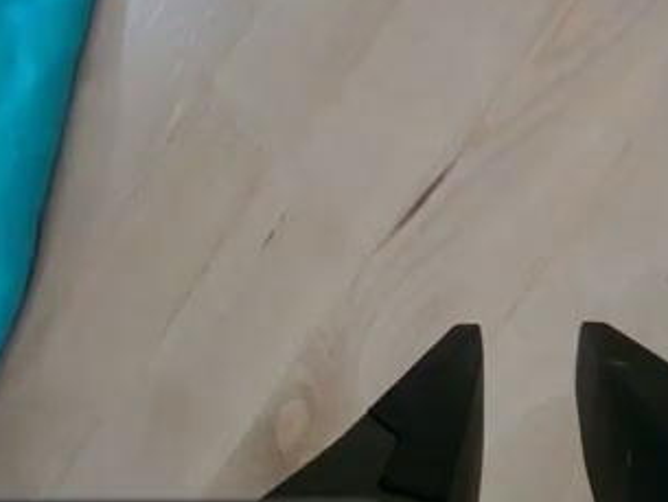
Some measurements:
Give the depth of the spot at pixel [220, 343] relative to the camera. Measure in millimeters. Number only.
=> 238
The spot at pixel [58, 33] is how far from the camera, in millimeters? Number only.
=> 295
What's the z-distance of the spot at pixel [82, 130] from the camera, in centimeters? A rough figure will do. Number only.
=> 29
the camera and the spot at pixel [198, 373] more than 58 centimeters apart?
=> no
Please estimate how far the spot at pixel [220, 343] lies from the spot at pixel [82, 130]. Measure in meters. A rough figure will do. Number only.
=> 0.11
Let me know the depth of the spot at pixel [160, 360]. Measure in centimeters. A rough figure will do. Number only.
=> 25
